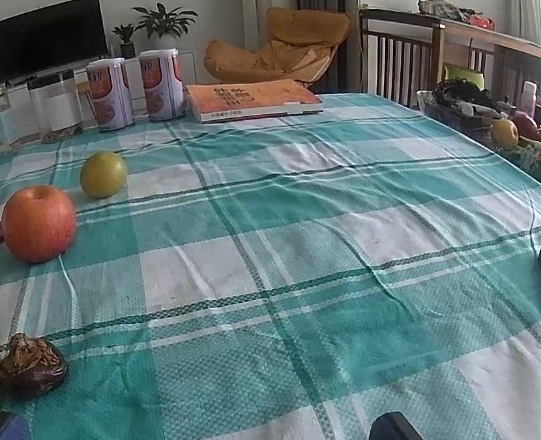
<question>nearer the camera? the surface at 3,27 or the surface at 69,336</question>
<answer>Pretty sure it's the surface at 69,336.</answer>
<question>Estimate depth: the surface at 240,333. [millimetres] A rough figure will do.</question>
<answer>That's 233 mm.</answer>
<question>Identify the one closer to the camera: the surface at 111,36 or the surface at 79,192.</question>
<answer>That would be the surface at 79,192.</answer>
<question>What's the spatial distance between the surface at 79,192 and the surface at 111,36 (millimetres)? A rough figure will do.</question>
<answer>Estimated: 2674 mm.</answer>
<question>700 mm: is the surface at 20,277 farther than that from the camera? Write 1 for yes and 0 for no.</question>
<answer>0</answer>
